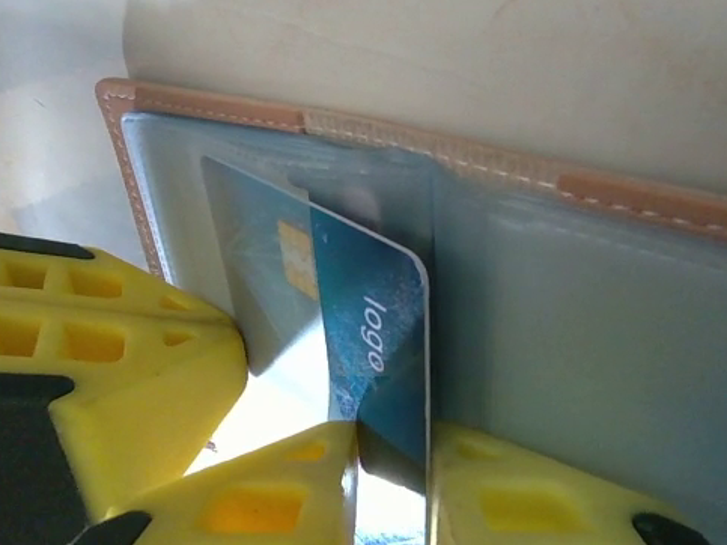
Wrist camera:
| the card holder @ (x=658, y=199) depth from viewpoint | 0.06 meters |
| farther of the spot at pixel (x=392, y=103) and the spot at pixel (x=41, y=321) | the spot at pixel (x=41, y=321) |
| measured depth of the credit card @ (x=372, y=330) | 0.09 meters |
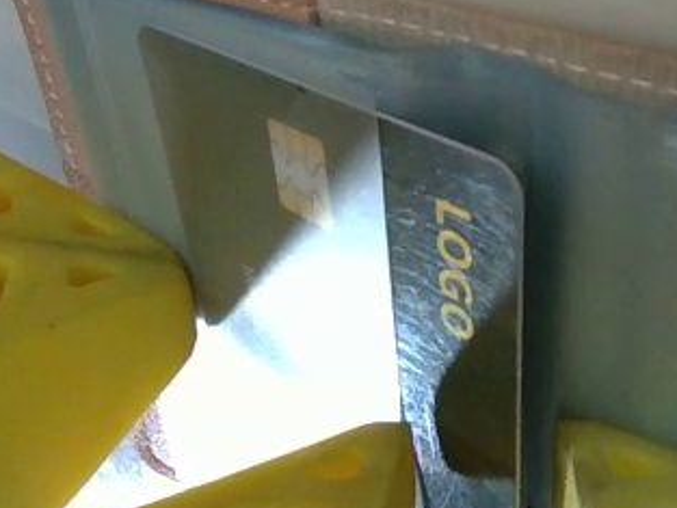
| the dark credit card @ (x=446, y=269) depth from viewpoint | 0.08 meters |
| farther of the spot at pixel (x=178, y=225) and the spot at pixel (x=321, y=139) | the spot at pixel (x=178, y=225) |
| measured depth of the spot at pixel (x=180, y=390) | 0.15 meters |
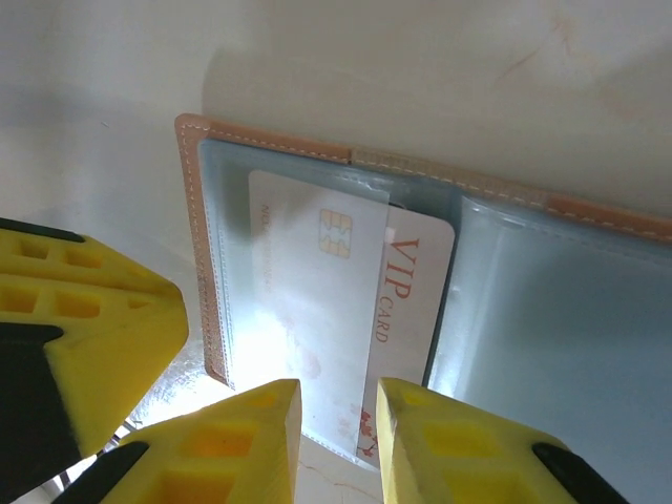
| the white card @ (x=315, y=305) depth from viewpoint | 0.11 meters |
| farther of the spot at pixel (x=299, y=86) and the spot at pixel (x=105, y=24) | the spot at pixel (x=105, y=24) |
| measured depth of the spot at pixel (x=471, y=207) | 0.08 meters |
